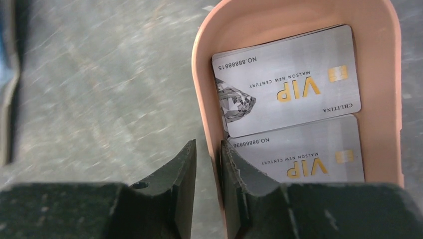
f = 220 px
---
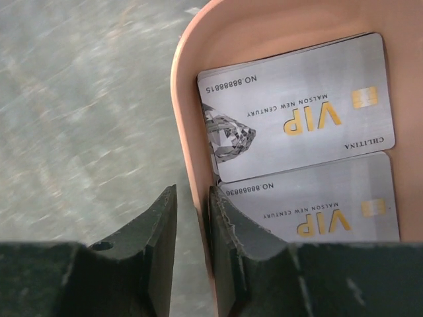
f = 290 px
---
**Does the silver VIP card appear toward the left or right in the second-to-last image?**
right

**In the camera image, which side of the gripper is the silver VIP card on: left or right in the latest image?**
right

